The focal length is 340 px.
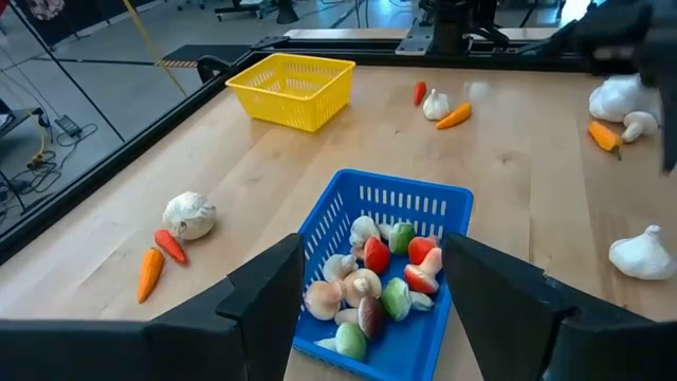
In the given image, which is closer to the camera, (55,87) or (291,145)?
(291,145)

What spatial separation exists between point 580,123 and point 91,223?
1.876 ft

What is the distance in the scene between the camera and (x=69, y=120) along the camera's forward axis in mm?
2756

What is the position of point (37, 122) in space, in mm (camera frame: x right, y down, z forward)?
(-2525, -598, 2818)

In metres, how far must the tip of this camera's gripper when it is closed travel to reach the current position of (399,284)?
0.143

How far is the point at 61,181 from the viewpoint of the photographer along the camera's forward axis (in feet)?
7.038

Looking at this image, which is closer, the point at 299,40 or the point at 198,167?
the point at 198,167

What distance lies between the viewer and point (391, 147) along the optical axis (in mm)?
410

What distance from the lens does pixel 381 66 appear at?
58.8cm

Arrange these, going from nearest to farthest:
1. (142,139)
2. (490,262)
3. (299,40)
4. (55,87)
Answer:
(490,262) < (142,139) < (299,40) < (55,87)

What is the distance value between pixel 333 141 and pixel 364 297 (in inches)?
9.56

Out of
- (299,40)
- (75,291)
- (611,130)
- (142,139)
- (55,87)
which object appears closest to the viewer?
(75,291)

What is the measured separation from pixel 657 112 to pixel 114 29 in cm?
608.5

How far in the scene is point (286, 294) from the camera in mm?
84

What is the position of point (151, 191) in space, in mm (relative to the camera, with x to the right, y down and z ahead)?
(-229, -4, 412)

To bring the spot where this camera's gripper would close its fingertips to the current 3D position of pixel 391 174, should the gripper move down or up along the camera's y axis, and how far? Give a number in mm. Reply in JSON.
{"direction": "up", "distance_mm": 41}

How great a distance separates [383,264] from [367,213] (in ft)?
0.178

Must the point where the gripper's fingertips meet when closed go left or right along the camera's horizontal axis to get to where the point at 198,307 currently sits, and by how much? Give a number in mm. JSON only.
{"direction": "left", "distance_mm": 36}

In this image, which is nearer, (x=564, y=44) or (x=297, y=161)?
(x=297, y=161)

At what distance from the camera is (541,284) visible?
0.070 meters

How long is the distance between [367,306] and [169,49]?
416.8 cm

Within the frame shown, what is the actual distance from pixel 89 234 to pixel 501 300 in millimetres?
427

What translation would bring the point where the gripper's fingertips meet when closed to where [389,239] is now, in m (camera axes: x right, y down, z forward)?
(0.030, 0.018, 0.172)

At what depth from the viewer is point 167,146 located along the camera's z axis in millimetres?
484

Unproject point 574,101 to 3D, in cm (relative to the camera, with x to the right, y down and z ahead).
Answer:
(29.6, -11.8, 43.1)

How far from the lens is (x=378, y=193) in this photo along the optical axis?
0.963ft

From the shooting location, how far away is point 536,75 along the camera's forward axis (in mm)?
492
